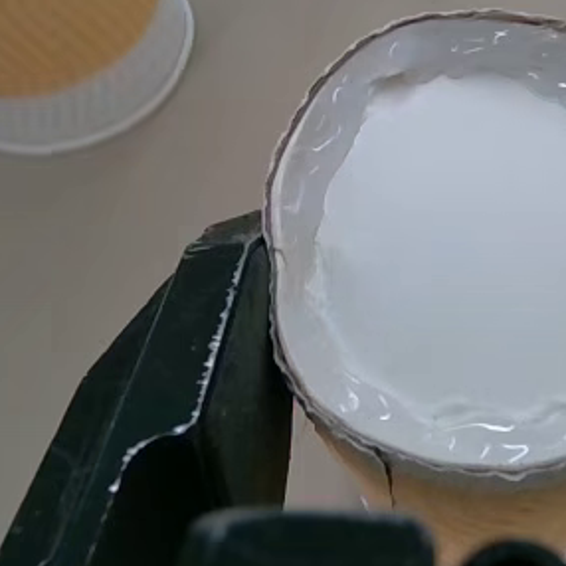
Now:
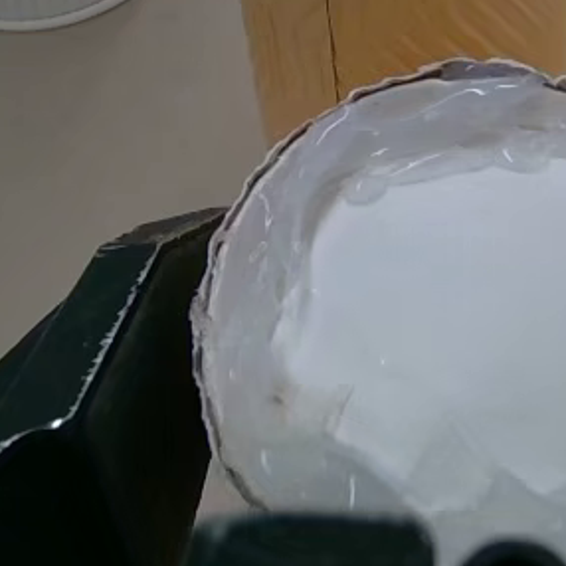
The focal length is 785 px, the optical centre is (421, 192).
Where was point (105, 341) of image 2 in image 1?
on the gripper
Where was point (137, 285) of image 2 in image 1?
on the gripper
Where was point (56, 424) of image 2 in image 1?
on the gripper
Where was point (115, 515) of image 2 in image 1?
on the gripper
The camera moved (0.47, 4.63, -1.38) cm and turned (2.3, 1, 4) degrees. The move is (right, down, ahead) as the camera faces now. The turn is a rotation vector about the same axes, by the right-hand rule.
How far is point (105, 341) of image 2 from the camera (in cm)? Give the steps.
Match in image 1: it moves with the camera, so can't triangulate
Estimated depth ≈ 6.5 cm
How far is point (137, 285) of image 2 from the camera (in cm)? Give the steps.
Match in image 1: it moves with the camera, so can't triangulate
Estimated depth ≈ 7.2 cm
